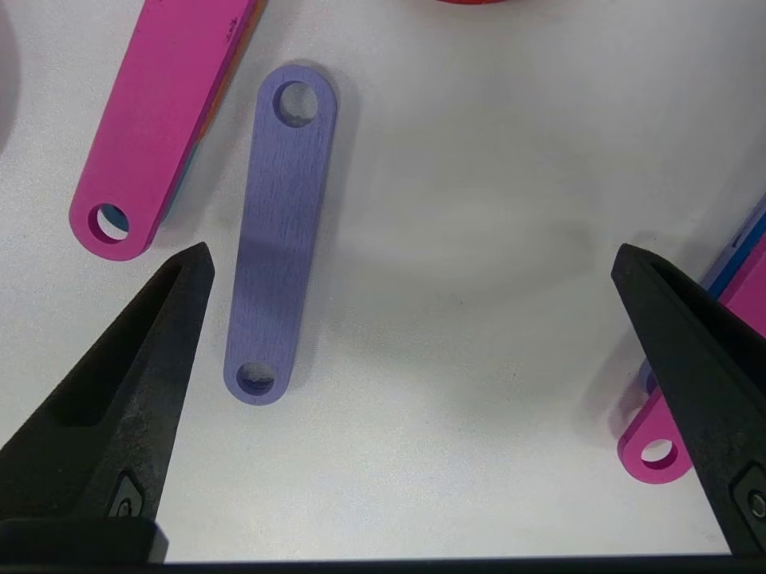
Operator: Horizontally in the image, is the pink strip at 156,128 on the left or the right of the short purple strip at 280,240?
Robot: left
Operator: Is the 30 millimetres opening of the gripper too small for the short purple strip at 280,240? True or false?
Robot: false
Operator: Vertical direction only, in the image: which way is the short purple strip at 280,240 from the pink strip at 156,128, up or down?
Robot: down
